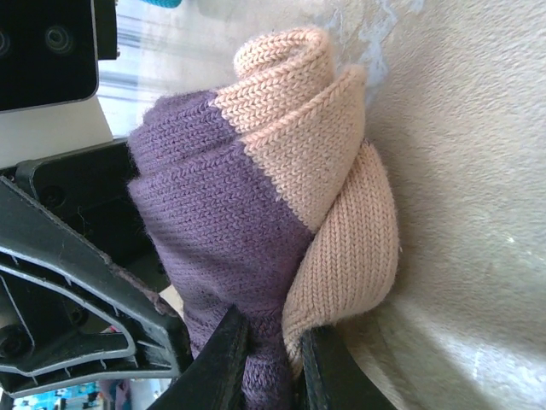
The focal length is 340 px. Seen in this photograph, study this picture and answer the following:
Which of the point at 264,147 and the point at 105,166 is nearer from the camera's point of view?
the point at 264,147

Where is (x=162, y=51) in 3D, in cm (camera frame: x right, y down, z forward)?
(-11.9, -16.5, 36.5)

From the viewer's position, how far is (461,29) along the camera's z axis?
0.07 metres

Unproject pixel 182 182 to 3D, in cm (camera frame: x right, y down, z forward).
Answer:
(-1.9, -0.5, 7.4)

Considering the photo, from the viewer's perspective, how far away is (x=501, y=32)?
0.205 ft

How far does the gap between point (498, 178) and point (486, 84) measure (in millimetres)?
19

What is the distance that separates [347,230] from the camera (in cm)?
7.8

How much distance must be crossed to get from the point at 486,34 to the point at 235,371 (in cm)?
8.2

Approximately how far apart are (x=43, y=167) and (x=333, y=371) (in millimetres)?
104

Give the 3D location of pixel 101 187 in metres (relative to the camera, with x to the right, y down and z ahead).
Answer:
(-0.062, -0.006, 0.123)

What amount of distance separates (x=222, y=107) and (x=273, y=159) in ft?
0.05

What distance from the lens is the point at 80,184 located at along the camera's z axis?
0.12 metres

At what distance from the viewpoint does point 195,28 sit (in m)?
0.24

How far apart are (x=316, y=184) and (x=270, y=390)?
5.1 cm

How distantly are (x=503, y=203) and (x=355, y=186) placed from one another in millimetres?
30

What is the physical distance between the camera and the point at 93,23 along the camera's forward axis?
0.11m

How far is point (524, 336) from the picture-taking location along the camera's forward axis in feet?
0.20

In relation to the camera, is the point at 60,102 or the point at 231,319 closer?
the point at 231,319

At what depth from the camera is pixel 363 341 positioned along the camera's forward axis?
0.314 feet

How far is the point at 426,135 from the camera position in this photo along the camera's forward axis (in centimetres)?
7.7
